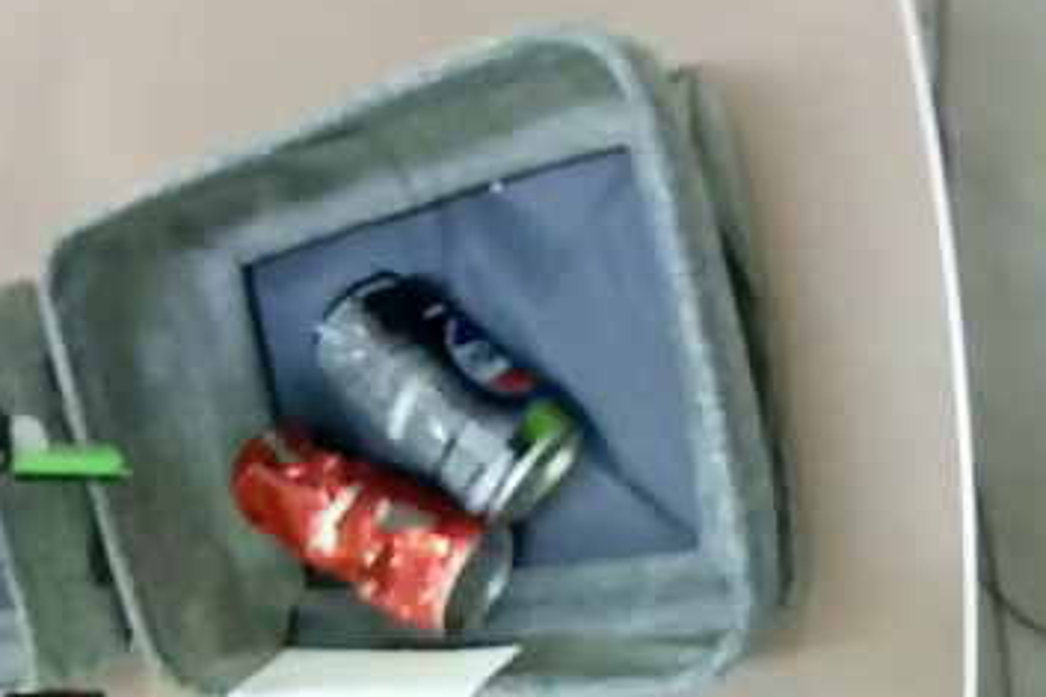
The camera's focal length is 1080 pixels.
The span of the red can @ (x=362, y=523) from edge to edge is 5 centimeters.
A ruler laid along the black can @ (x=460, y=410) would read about 12 centimeters.
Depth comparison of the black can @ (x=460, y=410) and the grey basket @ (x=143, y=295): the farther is the grey basket.
